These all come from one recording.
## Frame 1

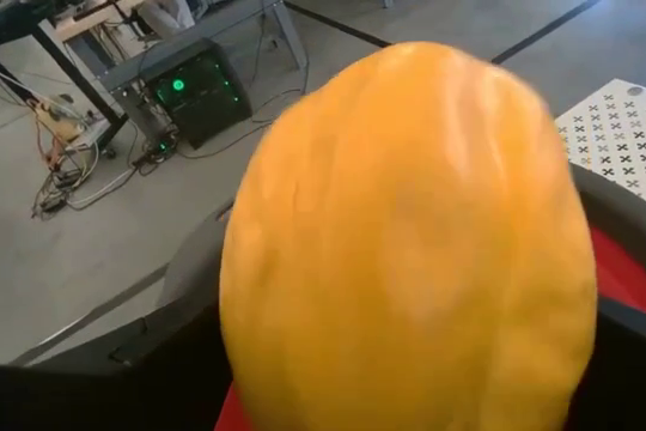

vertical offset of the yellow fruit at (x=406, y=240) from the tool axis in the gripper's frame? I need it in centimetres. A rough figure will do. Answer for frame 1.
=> 3 up
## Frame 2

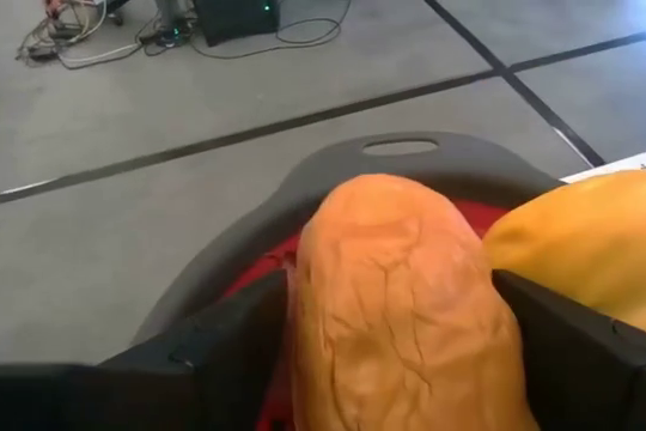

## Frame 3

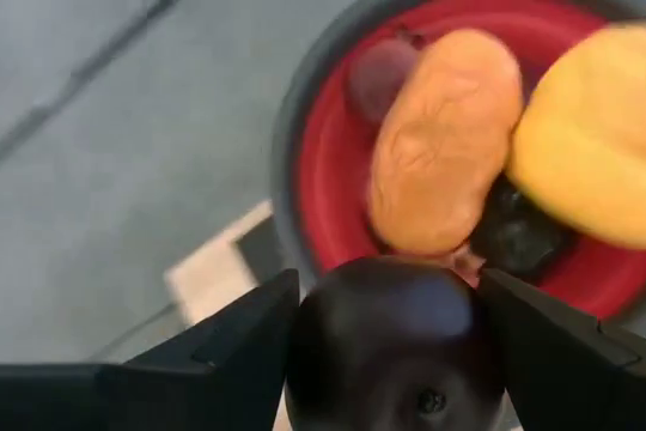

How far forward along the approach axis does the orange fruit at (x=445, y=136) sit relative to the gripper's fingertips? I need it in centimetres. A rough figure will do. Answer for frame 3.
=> 5
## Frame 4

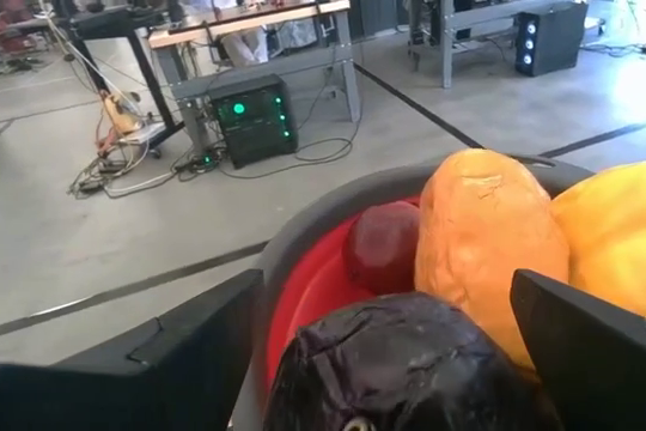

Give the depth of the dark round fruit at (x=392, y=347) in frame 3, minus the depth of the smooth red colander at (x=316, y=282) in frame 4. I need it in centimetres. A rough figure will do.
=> -12
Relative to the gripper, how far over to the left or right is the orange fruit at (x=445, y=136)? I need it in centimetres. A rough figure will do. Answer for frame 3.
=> 2 to the right
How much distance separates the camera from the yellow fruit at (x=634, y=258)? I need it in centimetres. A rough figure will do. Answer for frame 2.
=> 9
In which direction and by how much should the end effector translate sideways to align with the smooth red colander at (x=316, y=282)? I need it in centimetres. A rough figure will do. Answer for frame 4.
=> 3 to the left
